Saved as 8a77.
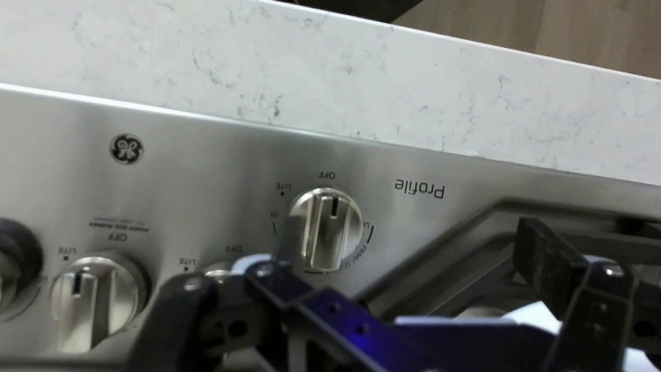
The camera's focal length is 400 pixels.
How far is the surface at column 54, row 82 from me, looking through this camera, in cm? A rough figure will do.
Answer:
From the look of it, the surface at column 54, row 82 is 21 centimeters from the camera.
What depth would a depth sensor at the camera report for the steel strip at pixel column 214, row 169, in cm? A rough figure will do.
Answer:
The steel strip at pixel column 214, row 169 lies at roughly 22 centimeters from the camera.
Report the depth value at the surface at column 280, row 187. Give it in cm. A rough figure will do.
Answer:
Along the camera's viewing axis, the surface at column 280, row 187 is 23 centimeters out.
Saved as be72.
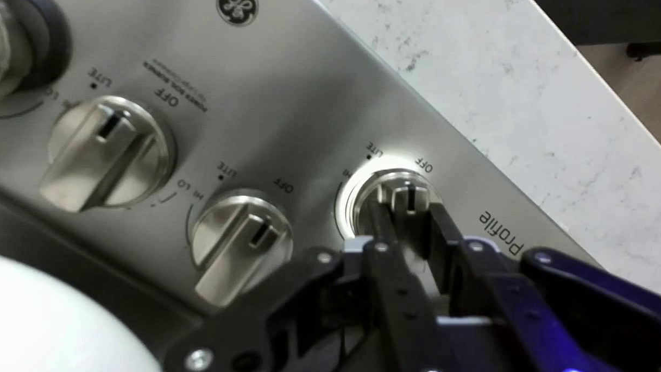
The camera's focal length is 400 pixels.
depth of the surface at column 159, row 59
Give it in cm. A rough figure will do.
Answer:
In camera coordinates, the surface at column 159, row 59 has a depth of 16 centimeters.
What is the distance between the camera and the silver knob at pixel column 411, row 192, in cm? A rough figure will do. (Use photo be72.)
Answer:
The picture puts the silver knob at pixel column 411, row 192 at a depth of 16 centimeters.
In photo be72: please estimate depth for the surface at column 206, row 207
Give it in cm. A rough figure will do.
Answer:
The camera is separated from the surface at column 206, row 207 by 18 centimeters.
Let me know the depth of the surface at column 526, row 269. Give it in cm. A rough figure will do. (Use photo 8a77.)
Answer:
From where the picture was taken, the surface at column 526, row 269 is about 15 centimeters away.
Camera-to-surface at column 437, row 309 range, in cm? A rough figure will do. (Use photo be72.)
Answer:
The depth of the surface at column 437, row 309 is 22 centimeters.
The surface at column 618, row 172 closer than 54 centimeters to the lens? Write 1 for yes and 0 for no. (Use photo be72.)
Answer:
1
